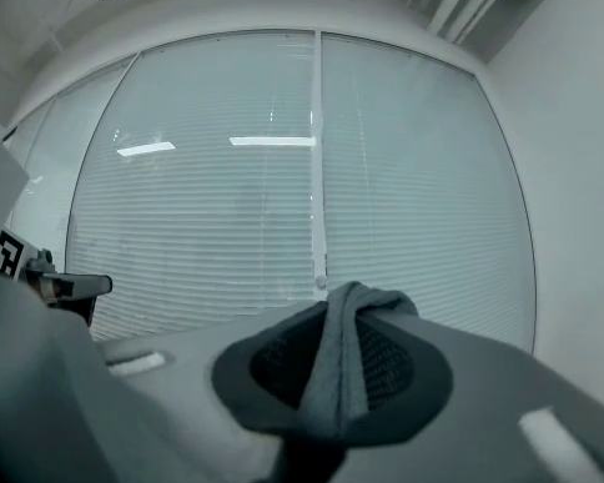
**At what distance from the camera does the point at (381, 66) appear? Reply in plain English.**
623 mm, roughly.

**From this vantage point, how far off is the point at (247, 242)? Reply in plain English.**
The depth is 578 mm.

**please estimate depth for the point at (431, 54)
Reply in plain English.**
Roughly 622 mm.

